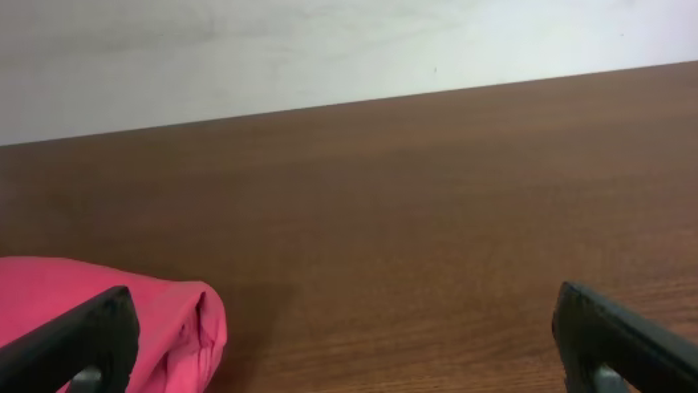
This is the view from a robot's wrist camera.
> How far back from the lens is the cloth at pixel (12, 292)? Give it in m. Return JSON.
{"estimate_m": 0.274}
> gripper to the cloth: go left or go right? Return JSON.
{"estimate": "left"}
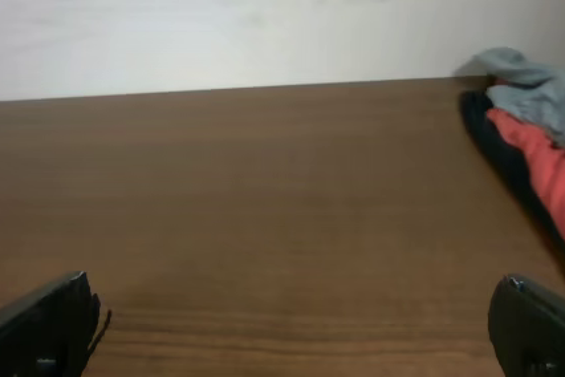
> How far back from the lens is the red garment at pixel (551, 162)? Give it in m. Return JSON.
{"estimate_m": 0.354}
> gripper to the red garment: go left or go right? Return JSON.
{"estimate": "right"}
